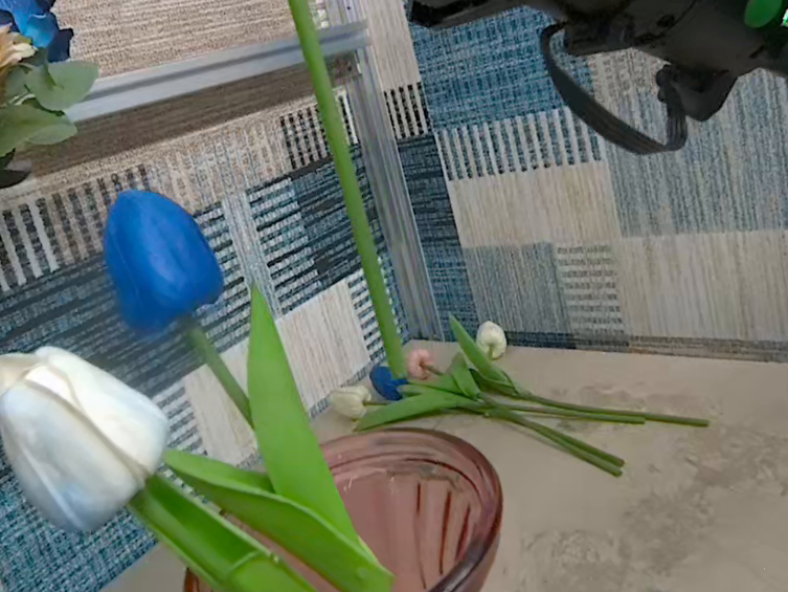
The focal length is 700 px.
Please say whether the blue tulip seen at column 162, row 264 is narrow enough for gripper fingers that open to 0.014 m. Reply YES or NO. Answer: NO
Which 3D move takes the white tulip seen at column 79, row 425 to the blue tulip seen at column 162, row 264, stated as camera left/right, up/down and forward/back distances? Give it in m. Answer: Right by 0.004 m, up by 0.033 m, forward by 0.052 m
